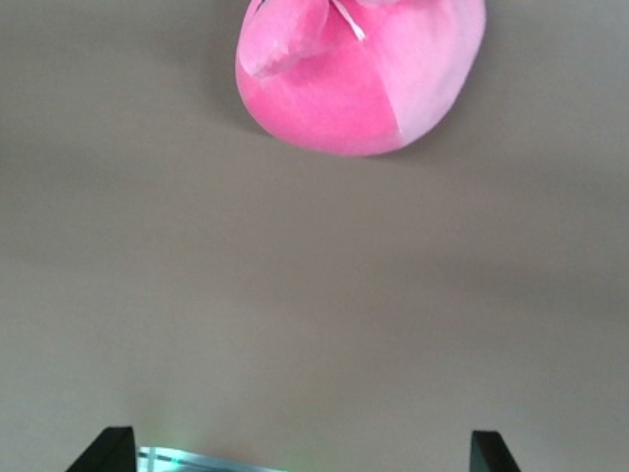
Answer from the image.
Operator: i need the depth for the toy seen at (359, 44)
Report lengths in mm.
Robot: Close to 334 mm.
Operator: i need the depth for the surface at (294, 59)
Report lengths in mm.
Robot: Close to 306 mm.
Operator: i need the depth for the surface at (451, 280)
Report lengths in mm.
Robot: Close to 562 mm.
Operator: i need the depth for the surface at (44, 447)
Report lengths in mm.
Robot: Close to 699 mm.
Operator: i need the depth for the surface at (562, 188)
Report lengths in mm.
Robot: Close to 514 mm.
